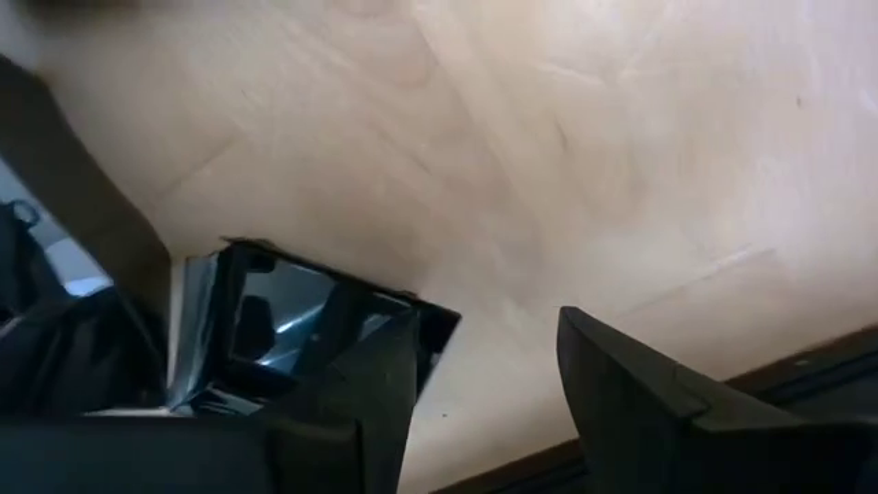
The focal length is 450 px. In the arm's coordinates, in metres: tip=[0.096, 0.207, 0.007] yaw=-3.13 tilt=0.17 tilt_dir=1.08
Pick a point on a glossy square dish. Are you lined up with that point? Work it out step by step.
Glossy square dish: at (280, 330)
Spot straight below the gripper: (483, 294)
Error right in the picture ≈ -0.054 m
Error up in the picture ≈ -0.008 m
Picture right, in the arm's axes = (cos(yaw), sin(yaw)) = (cos(-3.13), sin(-3.13)) = (-1.000, -0.012)
Picture up, in the arm's axes = (-sin(yaw), cos(yaw)) = (0.012, -1.000)
Move = error right × picture right + error up × picture up = -0.054 × (-1.000, -0.012) + (-0.008) × (0.012, -1.000) = (0.054, 0.009) m
Goal = tip + move = (0.096, 0.207) + (0.054, 0.009) = (0.150, 0.216) m
Distance to move = √(0.054² + 0.009²) = 0.055 m
Lined up (within 0.02 m)? 0.055 ≥ 0.02, so no
